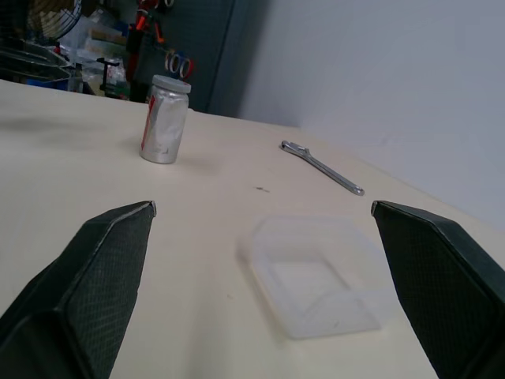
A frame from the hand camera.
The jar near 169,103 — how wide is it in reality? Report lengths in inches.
1.9 inches
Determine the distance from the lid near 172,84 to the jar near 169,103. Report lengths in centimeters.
2.3 centimeters
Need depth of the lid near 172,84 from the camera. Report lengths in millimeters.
394 millimeters
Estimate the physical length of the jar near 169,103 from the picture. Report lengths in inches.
4.4 inches
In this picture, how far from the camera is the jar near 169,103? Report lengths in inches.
15.8 inches
